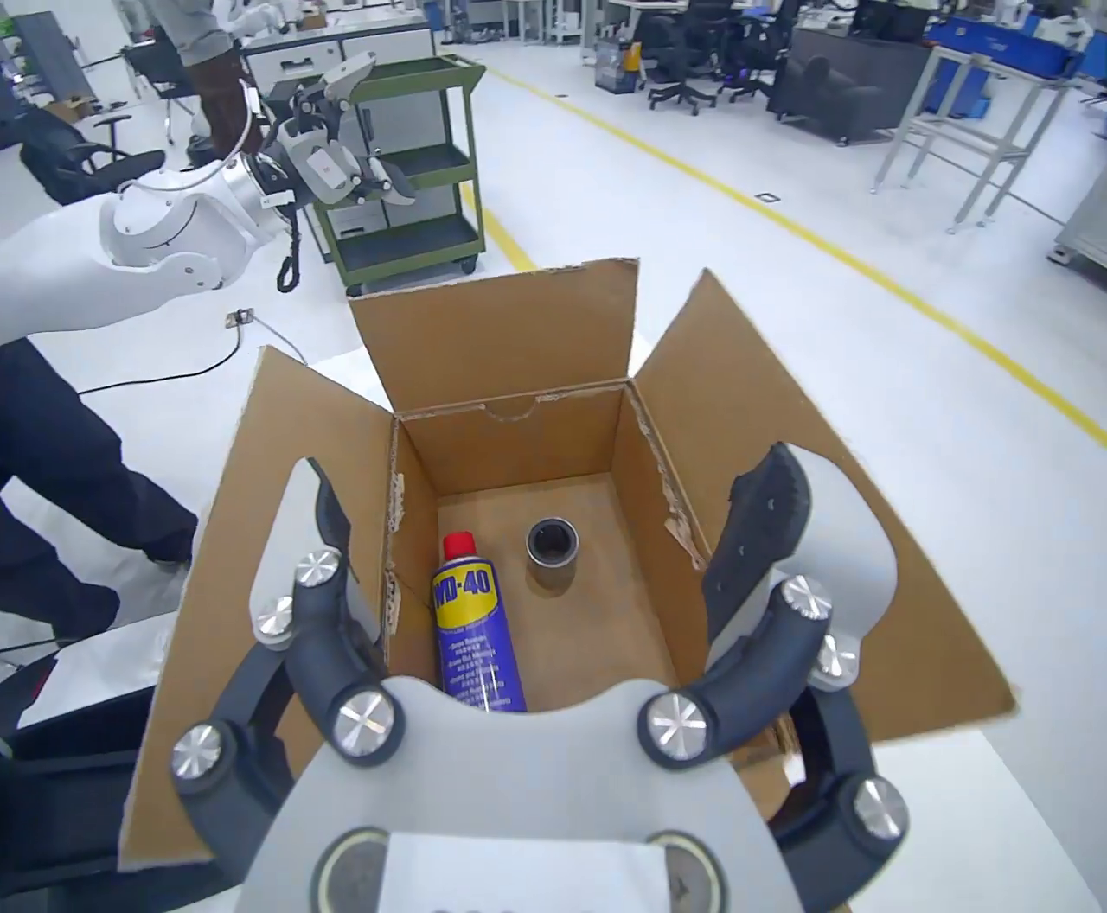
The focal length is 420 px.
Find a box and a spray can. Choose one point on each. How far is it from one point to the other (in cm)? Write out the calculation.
Box: pixel (521, 417), depth ≈ 41.2 cm
Spray can: pixel (474, 638), depth ≈ 35.5 cm
Offset in the image plane ≈ 19.7 cm
Depth offset = 41.2 - 35.5 = 5.7 cm
Total distance = √(offset in the image plane² + depth offset²) = √(19.7² + 5.7²) = 20.5 cm
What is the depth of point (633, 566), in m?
0.441
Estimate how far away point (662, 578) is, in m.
0.380
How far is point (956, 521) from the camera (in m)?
1.078
